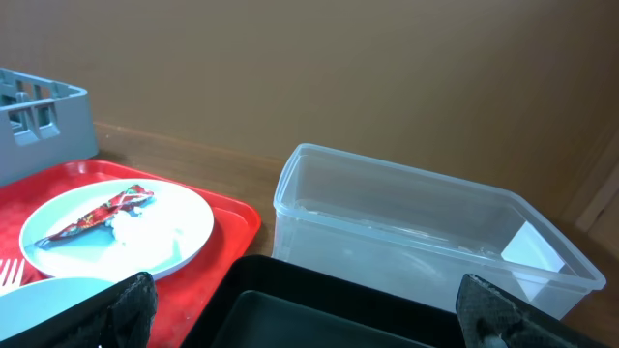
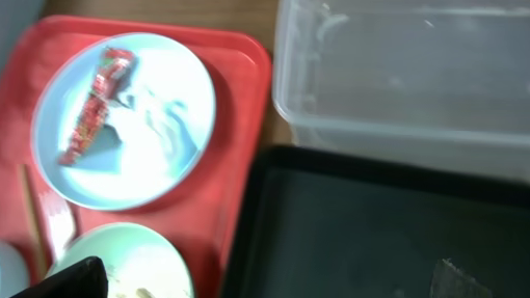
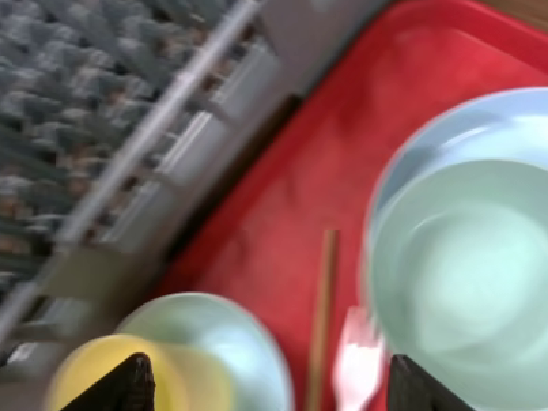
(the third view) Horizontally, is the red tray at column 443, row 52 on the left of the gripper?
No
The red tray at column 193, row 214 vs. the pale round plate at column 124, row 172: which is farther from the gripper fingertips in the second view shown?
The pale round plate
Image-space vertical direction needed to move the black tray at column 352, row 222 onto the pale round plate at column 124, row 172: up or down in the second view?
Up
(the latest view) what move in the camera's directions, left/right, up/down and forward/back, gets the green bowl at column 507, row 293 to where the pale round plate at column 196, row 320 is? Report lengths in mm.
178mm left, 22mm down, 30mm forward
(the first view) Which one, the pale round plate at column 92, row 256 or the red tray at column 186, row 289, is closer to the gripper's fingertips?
The red tray
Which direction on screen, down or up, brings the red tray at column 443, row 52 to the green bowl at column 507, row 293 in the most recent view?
Down
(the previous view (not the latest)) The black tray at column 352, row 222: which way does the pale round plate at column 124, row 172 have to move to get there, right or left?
Right
